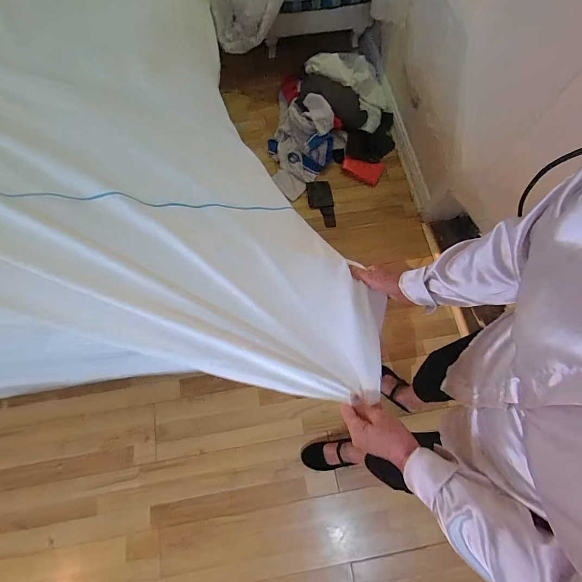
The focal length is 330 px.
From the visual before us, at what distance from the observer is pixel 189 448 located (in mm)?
1108

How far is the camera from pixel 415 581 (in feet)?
3.241

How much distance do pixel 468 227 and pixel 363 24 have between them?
118.0cm

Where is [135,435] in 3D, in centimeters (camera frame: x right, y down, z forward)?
(-52.8, 49.3, 112.0)

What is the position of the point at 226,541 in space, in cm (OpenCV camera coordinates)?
(-20.3, 78.9, 103.7)

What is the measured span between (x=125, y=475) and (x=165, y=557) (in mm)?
278

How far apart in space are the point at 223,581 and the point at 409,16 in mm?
2061

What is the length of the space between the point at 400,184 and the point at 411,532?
1.295m

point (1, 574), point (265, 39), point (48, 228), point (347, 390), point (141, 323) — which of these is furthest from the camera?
point (265, 39)

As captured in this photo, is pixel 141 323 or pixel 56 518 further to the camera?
pixel 56 518

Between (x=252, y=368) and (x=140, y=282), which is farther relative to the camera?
(x=140, y=282)

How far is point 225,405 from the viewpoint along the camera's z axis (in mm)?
1175

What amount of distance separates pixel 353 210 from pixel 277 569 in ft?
4.316

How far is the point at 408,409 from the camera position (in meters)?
1.158

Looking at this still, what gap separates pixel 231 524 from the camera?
41.47 inches

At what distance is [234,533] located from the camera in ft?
3.429

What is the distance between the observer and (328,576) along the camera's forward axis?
1.008 meters

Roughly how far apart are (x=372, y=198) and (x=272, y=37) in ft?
2.943

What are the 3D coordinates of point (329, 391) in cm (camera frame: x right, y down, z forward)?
(6.3, 16.5, 53.8)

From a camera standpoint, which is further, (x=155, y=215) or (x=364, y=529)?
(x=364, y=529)

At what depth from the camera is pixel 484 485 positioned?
16.18 inches

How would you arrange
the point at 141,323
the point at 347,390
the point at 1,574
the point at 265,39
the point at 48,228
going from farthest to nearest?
the point at 265,39
the point at 1,574
the point at 48,228
the point at 141,323
the point at 347,390

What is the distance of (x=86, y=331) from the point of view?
66.0 cm
